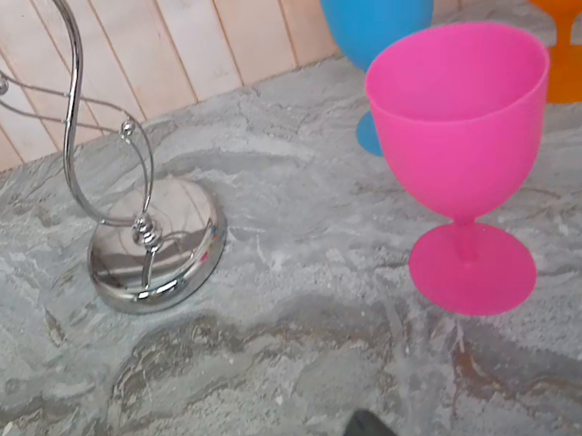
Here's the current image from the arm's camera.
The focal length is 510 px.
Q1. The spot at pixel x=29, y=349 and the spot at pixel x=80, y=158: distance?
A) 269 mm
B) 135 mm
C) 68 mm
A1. A

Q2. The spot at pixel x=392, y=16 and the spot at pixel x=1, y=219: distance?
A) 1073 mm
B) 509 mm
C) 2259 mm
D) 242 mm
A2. B

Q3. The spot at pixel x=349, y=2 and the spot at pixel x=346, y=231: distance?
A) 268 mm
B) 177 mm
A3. B

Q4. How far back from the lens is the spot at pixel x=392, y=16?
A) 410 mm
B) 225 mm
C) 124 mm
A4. A

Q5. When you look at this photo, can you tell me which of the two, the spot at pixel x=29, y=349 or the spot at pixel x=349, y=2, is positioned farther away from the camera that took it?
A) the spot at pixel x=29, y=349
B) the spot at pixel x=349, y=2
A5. A

